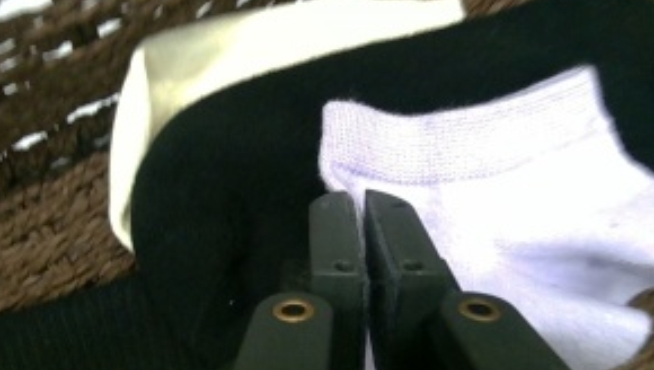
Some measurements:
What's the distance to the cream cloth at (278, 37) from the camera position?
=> The cream cloth at (278, 37) lies at roughly 5.5 inches from the camera.
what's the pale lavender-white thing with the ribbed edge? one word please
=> sock
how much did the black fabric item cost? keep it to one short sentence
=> i can't tell its price from a photo.
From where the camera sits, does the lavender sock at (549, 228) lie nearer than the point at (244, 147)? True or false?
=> true
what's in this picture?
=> a gripper is over a pale sock lying on some black fabric, with a cream cloth and a brown woven surface behind.
